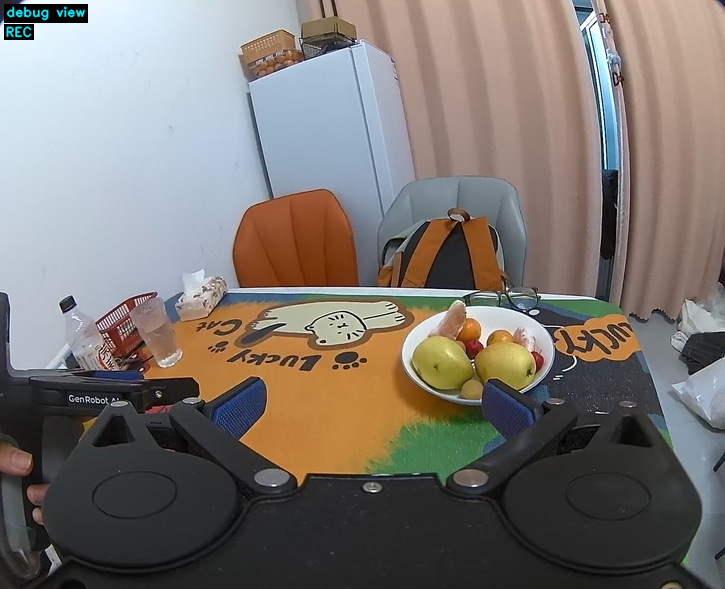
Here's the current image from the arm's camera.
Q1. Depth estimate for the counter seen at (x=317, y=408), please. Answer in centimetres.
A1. Close to 42.8 centimetres.

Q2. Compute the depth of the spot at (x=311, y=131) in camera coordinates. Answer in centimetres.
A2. Approximately 118.3 centimetres.

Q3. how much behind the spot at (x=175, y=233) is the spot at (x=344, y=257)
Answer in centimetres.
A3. Looks like 27.2 centimetres.

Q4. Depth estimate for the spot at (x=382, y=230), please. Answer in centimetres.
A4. Around 104.3 centimetres.

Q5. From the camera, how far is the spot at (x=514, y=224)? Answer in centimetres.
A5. It's about 83.8 centimetres away.

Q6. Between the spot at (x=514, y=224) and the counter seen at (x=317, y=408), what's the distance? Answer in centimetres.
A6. They're about 70.2 centimetres apart.

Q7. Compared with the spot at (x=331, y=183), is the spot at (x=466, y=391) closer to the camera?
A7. yep

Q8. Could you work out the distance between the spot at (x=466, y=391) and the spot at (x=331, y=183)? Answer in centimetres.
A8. Just about 108.6 centimetres.

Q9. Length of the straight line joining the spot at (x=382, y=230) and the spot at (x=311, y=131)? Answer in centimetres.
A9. It's about 53.1 centimetres.

